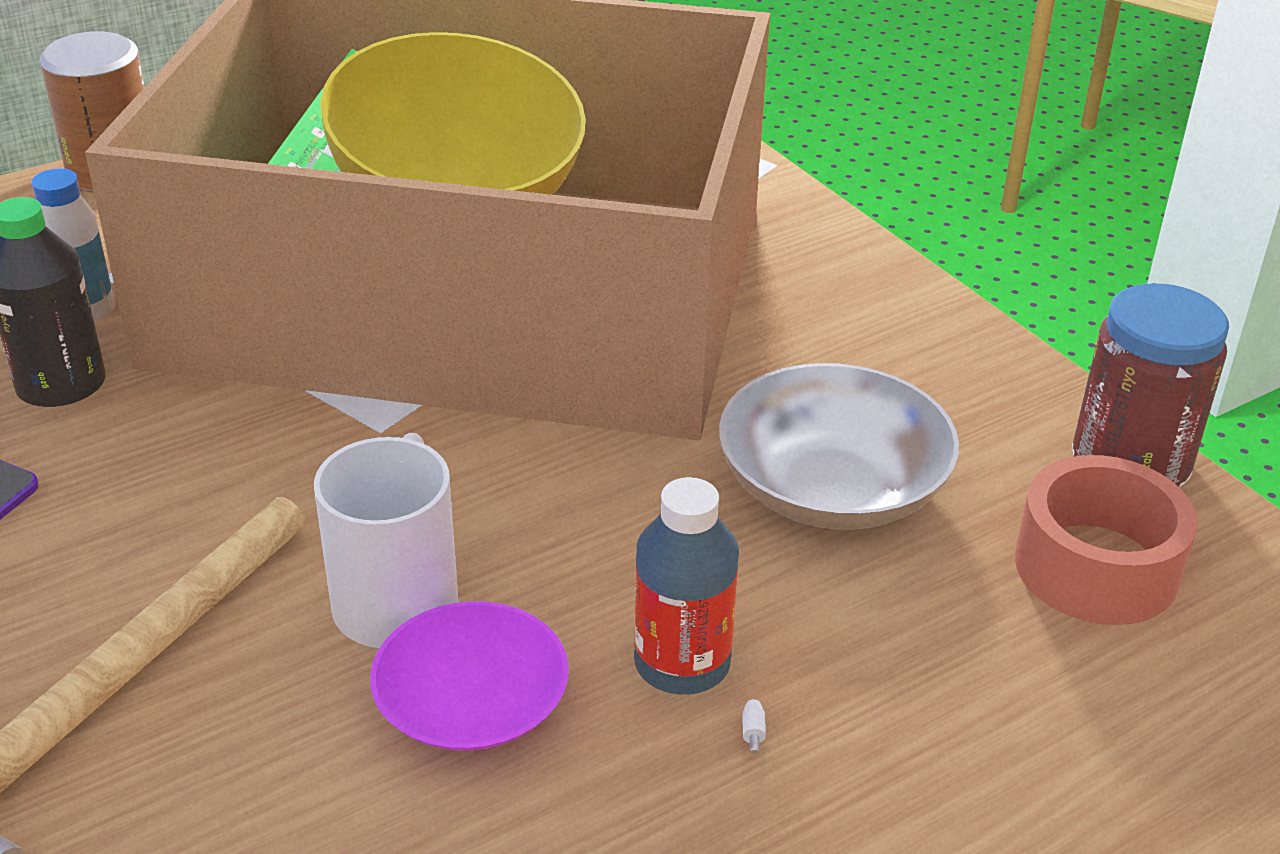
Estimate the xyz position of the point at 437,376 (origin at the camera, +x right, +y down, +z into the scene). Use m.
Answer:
(-0.135, -0.034, 1.091)

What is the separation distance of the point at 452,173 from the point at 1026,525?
47.1 centimetres

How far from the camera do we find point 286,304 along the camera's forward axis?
3.533 ft

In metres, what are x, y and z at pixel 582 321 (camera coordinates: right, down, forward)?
(-0.037, -0.067, 1.042)

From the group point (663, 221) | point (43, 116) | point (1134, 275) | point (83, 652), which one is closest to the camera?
point (83, 652)

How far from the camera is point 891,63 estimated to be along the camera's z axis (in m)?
3.368

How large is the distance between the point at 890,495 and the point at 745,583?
12.3 centimetres

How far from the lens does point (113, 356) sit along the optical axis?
3.765 ft

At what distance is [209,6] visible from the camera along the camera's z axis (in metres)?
1.543

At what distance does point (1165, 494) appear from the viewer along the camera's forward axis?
0.977 m

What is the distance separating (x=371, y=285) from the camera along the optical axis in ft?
3.460

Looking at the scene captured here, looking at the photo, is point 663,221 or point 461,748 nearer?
point 461,748

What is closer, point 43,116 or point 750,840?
point 750,840

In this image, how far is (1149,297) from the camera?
3.320 ft

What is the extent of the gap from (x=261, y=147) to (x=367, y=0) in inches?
5.72

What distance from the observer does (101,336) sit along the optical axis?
3.826 ft

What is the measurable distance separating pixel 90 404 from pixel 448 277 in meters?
0.270
